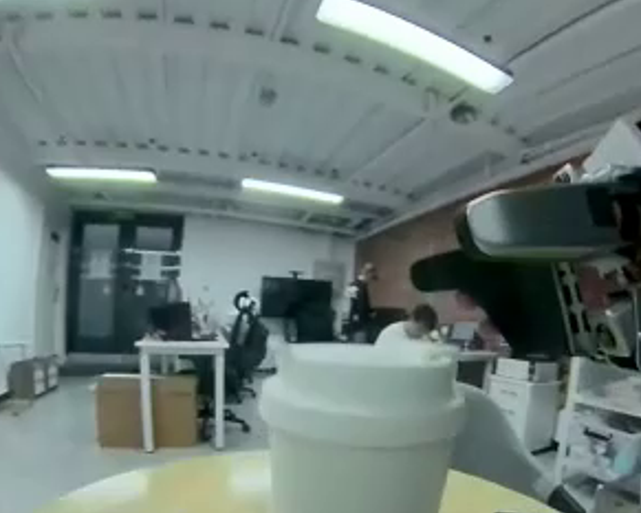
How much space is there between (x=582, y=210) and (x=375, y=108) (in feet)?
11.23

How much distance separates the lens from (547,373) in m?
2.12

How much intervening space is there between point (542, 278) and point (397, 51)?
2.74 meters

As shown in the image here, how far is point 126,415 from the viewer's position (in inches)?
79.53

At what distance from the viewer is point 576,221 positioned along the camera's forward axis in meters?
0.14

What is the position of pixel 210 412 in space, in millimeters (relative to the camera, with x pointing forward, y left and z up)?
(2496, 944, -1250)

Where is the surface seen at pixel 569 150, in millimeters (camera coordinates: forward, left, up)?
(2821, -2333, 1160)

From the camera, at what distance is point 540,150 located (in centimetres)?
312.1

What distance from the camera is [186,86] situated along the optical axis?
122.88 inches

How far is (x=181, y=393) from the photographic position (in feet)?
7.05

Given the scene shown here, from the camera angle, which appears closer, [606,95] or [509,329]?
[509,329]

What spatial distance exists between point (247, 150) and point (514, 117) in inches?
121.78

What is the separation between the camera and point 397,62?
253.6cm

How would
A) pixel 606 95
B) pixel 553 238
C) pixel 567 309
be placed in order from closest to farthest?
pixel 553 238 < pixel 567 309 < pixel 606 95

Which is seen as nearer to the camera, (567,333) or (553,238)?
(553,238)

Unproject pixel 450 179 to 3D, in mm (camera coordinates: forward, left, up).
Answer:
(4407, -1707, 1090)

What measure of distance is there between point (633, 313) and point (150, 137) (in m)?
4.86

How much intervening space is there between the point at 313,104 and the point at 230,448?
3123mm

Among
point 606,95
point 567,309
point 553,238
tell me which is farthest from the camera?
point 606,95

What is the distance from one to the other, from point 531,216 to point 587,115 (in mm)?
3422

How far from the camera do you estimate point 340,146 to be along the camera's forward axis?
4086mm

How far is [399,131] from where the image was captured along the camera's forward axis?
3544 mm
